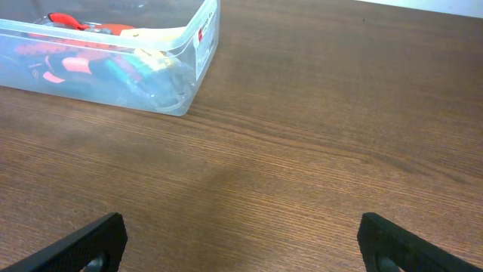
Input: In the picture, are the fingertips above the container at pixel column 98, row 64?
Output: No.
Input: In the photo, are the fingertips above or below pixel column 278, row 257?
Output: The fingertips appear above pixel column 278, row 257 in the photo.
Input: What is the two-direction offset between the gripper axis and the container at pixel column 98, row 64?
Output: Move 5.2 inches to the left and 1.4 inches up.
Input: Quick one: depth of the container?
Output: Roughly 8.9 inches.
